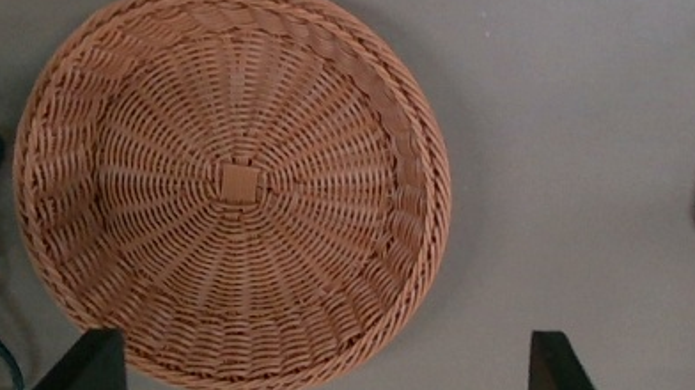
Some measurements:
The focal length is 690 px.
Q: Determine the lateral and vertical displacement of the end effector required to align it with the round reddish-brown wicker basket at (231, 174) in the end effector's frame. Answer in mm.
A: left by 96 millimeters / down by 43 millimeters
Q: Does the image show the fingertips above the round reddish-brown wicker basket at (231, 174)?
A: no
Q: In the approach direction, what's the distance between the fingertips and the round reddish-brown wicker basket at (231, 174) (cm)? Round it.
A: about 33 centimeters
